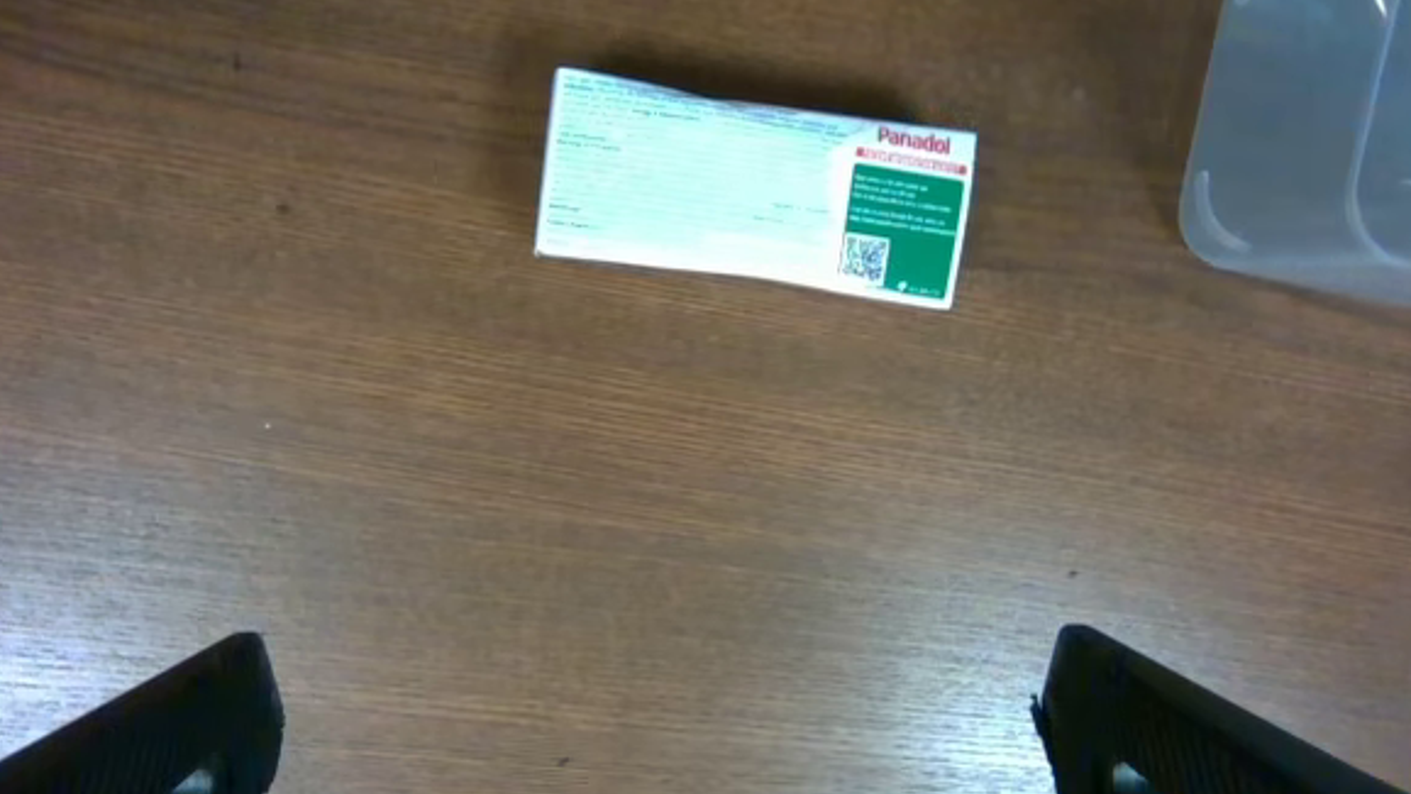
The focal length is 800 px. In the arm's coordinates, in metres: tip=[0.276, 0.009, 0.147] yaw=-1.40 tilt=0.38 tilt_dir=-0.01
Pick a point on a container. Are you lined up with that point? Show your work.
Container: at (1314, 194)
Spot straight below the gripper: (628, 458)
Error right in the image: about 0.176 m
Error up in the image: about 0.077 m
Image right, in the arm's axes = (cos(yaw), sin(yaw)) = (cos(-1.40), sin(-1.40)) = (0.170, -0.985)
Image up, in the arm's axes = (-sin(yaw), cos(yaw)) = (0.985, 0.170)
Move = error right * image right + error up * image up = 0.176 * (0.170, -0.985) + 0.077 * (0.985, 0.170) = (0.106, -0.160) m
Target = tip + move = (0.276, 0.009) + (0.106, -0.160) = (0.382, -0.151) m
Distance to move = sqrt(0.106^2 + (-0.160)^2) = 0.192 m
Lined up (within 0.02 m)? 0.192 >= 0.02, so no
